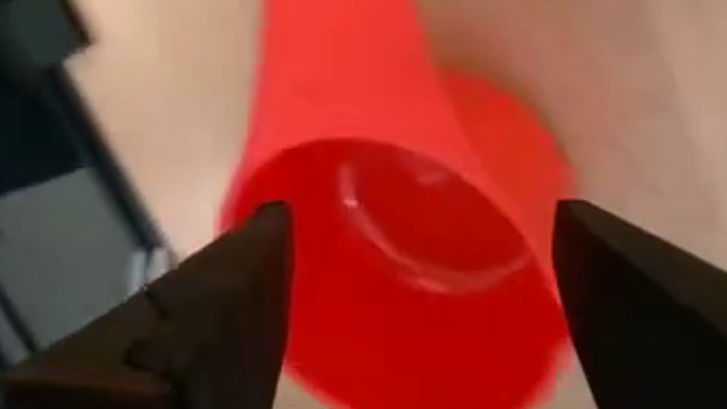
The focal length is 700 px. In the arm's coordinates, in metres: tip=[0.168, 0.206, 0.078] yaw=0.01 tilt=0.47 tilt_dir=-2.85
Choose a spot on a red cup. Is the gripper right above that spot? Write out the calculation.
Red cup: pixel (390, 302)
Where the gripper would land: (546, 37)
Offset right in the picture ≈ -0.029 m
Offset up in the picture ≈ -0.076 m
Picture right, in the arm's axes = (cos(yaw), sin(yaw)) = (cos(0.01), sin(0.01)) = (1.000, 0.010)
Picture up, in the arm's axes = (-sin(yaw), cos(yaw)) = (-0.010, 1.000)
Move = offset right × picture right + offset up × picture up = -0.029 × (1.000, 0.010) + (-0.076) × (-0.010, 1.000) = (-0.028, -0.076) m
New position = tip + move = (0.168, 0.206) + (-0.028, -0.076) = (0.140, 0.130) m
Distance to move = √((-0.028)² + (-0.076)²) = 0.081 m
Lined up (within 0.02 m)? 0.081 ≥ 0.02, so no
